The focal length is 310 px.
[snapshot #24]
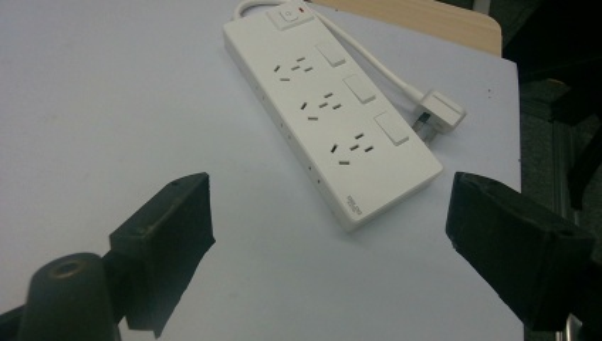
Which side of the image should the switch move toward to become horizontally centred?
left
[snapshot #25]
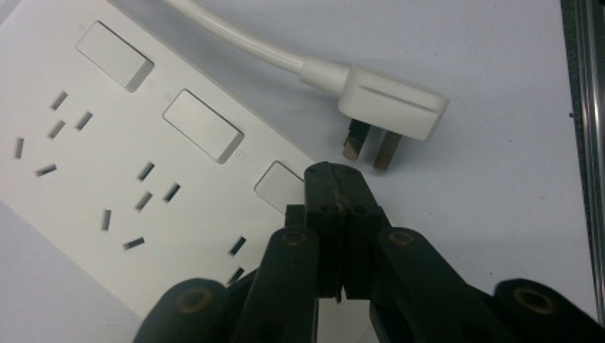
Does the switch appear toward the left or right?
left
